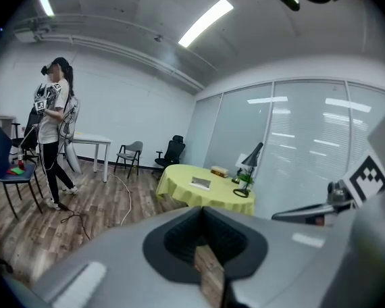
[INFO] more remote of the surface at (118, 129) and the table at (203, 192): the surface at (118, 129)
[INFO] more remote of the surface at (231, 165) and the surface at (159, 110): the surface at (159, 110)
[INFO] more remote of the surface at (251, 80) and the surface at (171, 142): the surface at (171, 142)
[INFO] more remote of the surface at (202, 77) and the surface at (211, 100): the surface at (202, 77)
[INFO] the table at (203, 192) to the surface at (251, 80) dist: 6.9 ft
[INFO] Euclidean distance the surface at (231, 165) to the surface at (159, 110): 7.9 ft
